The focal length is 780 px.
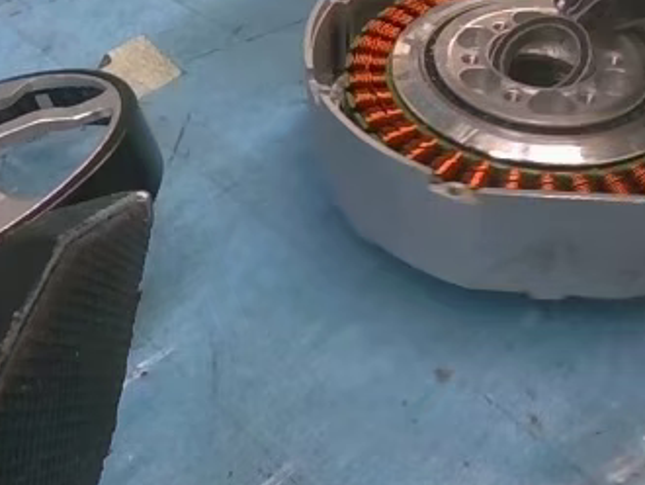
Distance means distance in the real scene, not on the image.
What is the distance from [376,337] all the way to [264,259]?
0.095ft

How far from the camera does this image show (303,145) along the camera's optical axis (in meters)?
0.18

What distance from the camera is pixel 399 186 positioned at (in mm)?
134

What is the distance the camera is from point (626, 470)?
0.12 m

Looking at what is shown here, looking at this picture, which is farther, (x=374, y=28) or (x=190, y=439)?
(x=374, y=28)

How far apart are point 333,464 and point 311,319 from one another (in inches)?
1.12

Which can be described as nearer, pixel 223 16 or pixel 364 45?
pixel 364 45

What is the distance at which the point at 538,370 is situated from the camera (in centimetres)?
13.4

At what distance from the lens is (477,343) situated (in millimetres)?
139

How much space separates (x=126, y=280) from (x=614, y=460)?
0.08 meters

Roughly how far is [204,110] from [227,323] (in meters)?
0.07

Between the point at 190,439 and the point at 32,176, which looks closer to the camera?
the point at 190,439

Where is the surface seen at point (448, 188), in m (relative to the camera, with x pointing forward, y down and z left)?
(0.128, -0.009, -0.021)

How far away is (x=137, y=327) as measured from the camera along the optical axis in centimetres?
14.6

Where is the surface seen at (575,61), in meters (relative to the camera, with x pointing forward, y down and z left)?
(0.148, -0.035, -0.050)

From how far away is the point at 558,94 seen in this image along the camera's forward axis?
0.465ft

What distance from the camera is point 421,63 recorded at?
6.02 inches

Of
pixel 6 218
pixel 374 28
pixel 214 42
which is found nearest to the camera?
pixel 6 218

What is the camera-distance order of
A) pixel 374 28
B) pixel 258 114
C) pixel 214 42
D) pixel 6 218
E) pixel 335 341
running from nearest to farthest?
pixel 6 218 → pixel 335 341 → pixel 374 28 → pixel 258 114 → pixel 214 42

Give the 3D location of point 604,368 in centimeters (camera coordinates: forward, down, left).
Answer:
(13.3, 2.1, -4.8)

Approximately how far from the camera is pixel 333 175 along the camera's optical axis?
15.0cm

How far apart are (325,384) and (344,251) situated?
1.21 inches
